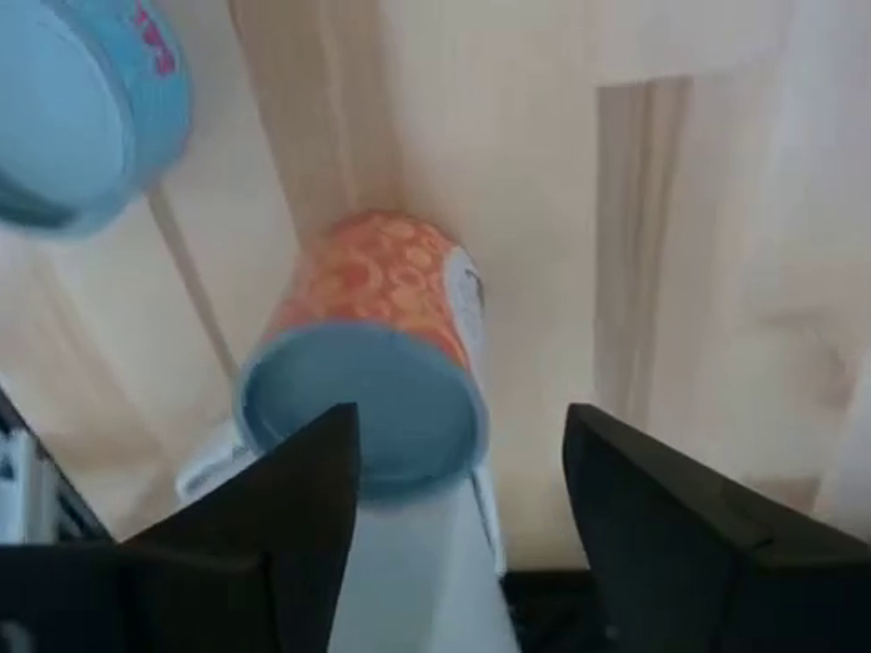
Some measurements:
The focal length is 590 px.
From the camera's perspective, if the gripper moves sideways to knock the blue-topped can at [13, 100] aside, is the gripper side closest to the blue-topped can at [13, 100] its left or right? left
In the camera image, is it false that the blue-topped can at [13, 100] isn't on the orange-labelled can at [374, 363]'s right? no
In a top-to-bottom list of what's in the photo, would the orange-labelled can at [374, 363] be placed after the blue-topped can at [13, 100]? yes
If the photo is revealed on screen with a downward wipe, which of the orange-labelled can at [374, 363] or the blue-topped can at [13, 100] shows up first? the blue-topped can
